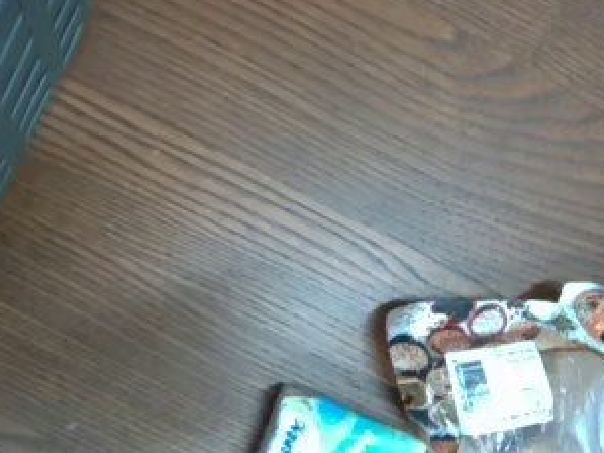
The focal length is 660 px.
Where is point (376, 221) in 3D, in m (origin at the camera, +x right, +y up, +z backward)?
(0.040, 0.003, -0.351)

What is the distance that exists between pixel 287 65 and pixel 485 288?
0.528 feet

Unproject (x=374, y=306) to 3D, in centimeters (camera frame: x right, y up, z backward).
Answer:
(3.8, -4.2, -34.7)

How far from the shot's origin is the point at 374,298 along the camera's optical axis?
1.141 ft

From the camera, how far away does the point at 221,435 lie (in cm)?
32.8

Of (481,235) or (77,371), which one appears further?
(481,235)

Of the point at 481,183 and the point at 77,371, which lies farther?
the point at 481,183

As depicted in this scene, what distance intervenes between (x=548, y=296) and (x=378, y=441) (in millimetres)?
131

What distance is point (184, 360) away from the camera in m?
0.328

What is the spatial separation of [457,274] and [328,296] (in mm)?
73

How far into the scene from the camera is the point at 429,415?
1.053 ft

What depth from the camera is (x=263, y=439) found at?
309 mm

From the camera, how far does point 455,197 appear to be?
36.1 centimetres

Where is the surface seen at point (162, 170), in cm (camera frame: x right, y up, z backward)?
(-7.1, 2.8, -33.4)

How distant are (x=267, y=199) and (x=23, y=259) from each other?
12.4 centimetres

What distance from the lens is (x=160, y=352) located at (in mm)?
326

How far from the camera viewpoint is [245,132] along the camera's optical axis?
0.343 metres

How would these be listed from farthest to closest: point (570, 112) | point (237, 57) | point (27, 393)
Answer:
point (570, 112) > point (237, 57) > point (27, 393)

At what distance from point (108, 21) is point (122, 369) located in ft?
0.576

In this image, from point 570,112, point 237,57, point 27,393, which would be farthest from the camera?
point 570,112

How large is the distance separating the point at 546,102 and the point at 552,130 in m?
0.017

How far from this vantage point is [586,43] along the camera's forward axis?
15.10 inches

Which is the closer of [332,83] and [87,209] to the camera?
[87,209]
